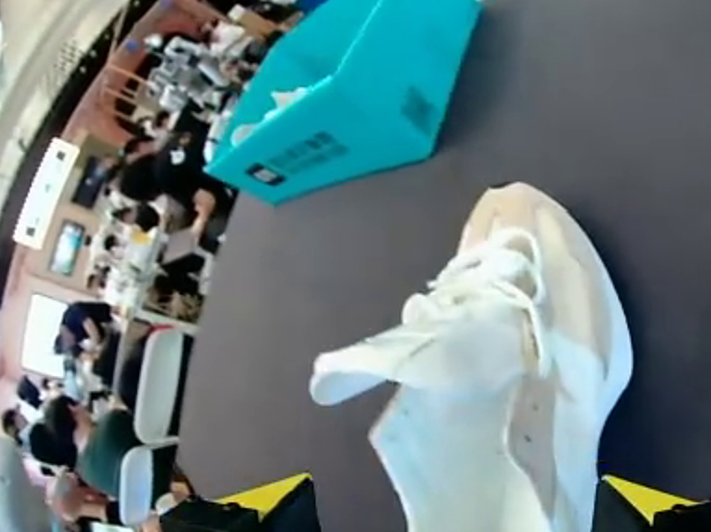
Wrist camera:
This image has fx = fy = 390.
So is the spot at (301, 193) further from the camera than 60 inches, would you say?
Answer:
No
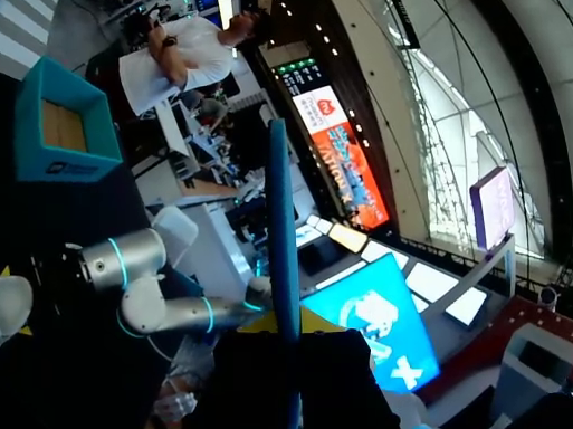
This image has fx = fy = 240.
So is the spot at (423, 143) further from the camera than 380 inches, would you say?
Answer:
No
